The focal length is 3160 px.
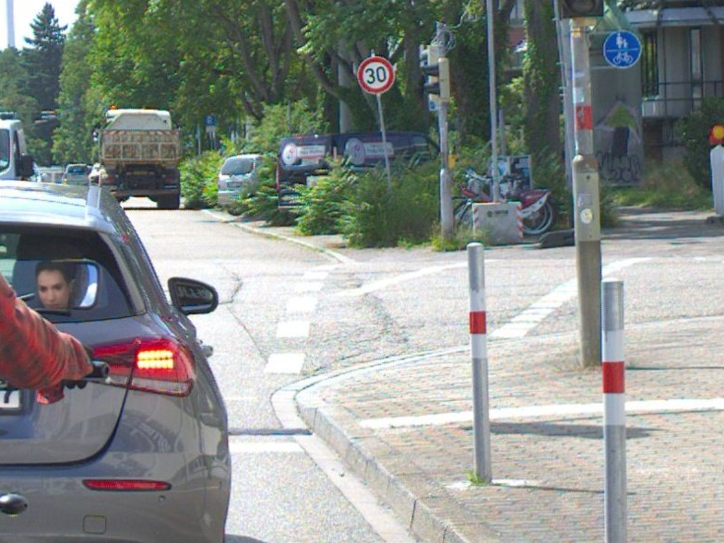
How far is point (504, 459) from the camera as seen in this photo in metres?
14.9

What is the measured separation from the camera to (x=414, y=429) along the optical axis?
16.6m

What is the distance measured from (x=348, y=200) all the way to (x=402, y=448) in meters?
45.4

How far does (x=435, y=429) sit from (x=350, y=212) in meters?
44.3

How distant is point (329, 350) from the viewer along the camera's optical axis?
2411 cm

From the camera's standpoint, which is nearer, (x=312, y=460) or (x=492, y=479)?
(x=492, y=479)

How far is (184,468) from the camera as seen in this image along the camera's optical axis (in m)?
9.12

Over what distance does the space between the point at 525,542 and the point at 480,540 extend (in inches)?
7.1

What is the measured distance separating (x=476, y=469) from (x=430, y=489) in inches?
38.6

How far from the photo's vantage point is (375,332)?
84.0ft

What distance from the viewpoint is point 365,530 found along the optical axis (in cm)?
1313

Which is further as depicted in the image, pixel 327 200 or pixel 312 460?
pixel 327 200

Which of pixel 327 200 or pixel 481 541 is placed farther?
pixel 327 200

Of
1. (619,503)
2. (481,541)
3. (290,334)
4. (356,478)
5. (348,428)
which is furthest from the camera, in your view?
(290,334)

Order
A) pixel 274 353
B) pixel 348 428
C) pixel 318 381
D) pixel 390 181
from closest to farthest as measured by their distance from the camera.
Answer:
pixel 348 428 → pixel 318 381 → pixel 274 353 → pixel 390 181

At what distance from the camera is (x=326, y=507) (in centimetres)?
1409

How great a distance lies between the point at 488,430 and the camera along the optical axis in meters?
16.5

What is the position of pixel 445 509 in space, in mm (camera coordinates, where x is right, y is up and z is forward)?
(335, -961, 12942)

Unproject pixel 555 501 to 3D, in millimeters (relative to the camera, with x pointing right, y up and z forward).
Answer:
(788, -932, 12983)

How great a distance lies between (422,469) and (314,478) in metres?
1.00

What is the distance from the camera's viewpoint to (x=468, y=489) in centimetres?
1358

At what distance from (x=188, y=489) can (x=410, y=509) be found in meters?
5.04

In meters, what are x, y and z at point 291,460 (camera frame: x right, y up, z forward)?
(-0.36, -0.96, 16.21)
